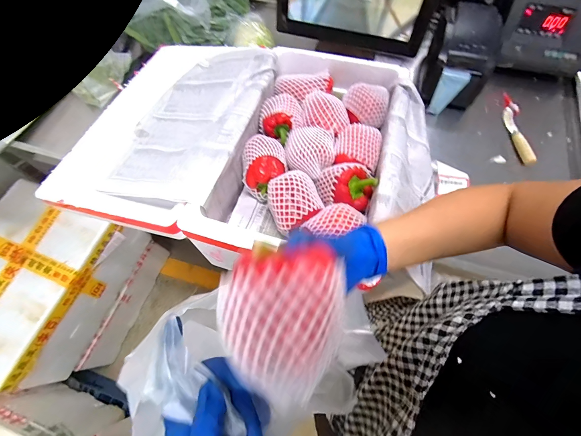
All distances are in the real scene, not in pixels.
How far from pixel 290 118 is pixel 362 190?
0.629 ft

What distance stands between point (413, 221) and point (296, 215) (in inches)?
6.83

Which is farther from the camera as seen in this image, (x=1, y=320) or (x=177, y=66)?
(x=1, y=320)

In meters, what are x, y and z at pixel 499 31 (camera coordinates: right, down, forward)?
(0.550, -0.490, 0.698)

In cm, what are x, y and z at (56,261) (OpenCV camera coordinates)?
(-78.2, 14.7, 88.6)

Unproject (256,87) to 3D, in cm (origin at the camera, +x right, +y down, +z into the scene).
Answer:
(-6.7, -25.3, 51.5)

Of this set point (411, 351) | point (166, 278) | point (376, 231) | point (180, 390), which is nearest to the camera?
point (180, 390)

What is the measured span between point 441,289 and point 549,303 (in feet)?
0.398

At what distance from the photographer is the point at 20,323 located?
32.26 inches

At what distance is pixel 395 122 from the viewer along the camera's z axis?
1.533 ft

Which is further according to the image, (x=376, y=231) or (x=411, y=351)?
(x=376, y=231)

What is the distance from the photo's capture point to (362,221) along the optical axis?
0.400 meters

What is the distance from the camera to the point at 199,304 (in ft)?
0.822

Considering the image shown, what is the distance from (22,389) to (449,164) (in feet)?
4.679

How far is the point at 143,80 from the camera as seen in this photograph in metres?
0.603

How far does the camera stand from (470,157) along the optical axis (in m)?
0.668

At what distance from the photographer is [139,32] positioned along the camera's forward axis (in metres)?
0.804

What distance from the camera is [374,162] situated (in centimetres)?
46.8

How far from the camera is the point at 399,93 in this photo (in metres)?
0.504

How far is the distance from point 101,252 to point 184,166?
0.735 m

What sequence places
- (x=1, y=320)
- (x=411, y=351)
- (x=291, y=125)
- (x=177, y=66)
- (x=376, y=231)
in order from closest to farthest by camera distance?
(x=411, y=351), (x=376, y=231), (x=291, y=125), (x=177, y=66), (x=1, y=320)

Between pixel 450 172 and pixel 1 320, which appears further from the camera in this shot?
pixel 1 320

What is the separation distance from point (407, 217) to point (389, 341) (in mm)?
159
